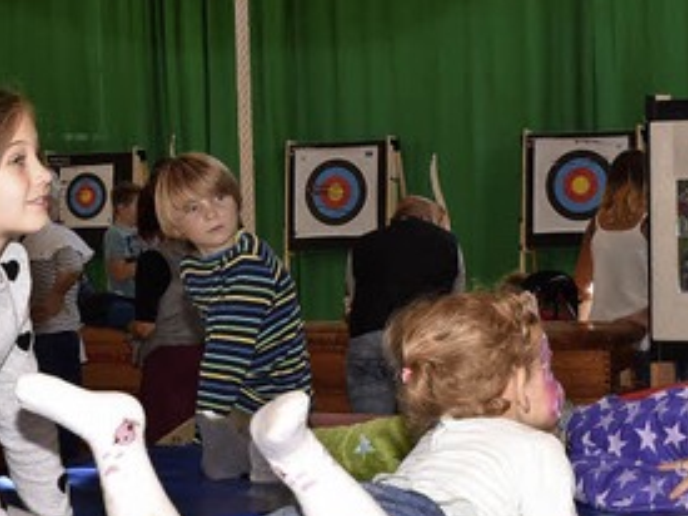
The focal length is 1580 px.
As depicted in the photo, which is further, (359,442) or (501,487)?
(359,442)

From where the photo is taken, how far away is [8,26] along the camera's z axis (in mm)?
10641

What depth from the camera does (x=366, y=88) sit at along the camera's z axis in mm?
9474

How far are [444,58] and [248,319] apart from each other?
19.0 ft

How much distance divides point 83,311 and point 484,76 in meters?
2.63

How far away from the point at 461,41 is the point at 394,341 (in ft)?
22.5

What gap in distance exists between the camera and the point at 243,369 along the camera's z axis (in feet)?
11.8

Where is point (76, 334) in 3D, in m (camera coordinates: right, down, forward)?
(-0.96, 0.27, 5.73)

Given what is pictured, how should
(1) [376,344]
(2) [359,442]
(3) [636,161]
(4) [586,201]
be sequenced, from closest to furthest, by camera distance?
(2) [359,442] < (1) [376,344] < (3) [636,161] < (4) [586,201]

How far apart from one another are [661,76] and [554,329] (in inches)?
116

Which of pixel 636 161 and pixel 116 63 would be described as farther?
pixel 116 63

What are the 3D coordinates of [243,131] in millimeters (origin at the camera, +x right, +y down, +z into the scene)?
(-246, -312, 3896)

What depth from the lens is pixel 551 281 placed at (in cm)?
671

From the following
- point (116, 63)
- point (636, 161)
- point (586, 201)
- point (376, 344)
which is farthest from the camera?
point (116, 63)

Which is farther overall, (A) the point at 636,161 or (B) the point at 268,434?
(A) the point at 636,161

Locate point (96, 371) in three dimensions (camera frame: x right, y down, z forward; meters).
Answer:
(-1.23, 0.56, 8.00)

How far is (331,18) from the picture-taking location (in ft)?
31.2

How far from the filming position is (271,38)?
967cm

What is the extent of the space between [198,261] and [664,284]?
2.51 m

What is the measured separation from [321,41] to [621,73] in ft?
6.39

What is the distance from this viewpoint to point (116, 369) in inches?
314

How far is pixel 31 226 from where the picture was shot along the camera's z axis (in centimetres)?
247

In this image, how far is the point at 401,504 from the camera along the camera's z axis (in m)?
2.13
